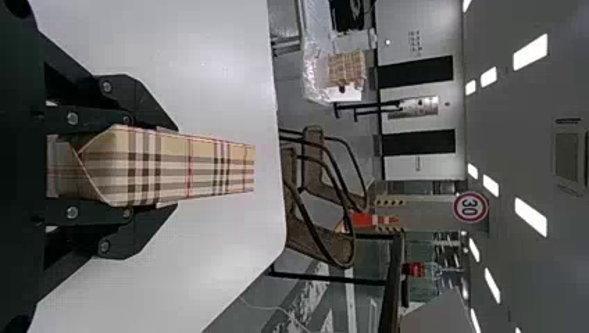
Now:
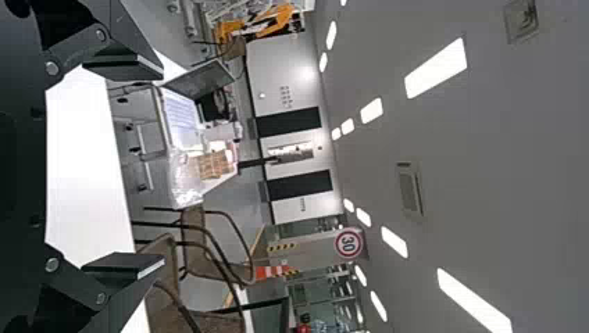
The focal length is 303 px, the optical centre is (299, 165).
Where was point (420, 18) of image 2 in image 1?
out of view
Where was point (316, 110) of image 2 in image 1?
[448, 59]
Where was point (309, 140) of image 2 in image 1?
[435, 94]
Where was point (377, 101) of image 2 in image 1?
[541, 39]
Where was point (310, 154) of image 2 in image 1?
[434, 110]
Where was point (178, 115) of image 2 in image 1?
[314, 6]
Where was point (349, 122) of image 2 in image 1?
[491, 72]
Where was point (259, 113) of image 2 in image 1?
[382, 61]
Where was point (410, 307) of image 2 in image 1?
[538, 294]
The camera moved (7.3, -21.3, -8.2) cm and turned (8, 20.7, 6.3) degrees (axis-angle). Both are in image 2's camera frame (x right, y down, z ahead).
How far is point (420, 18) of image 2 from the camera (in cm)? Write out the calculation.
Match in image 1: out of view, so can't triangulate
Estimated depth ≈ 316.6 cm
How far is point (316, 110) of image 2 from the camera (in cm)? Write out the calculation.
Match in image 1: (448, 59)
Lens distortion: small
Without the rotation = (448, 59) rotated by (-8, -20.7, -6.3) degrees = (317, 104)
Disparity in y = 104 − 110 = -6 px, too small to triangulate
Estimated depth ≈ 964.0 cm
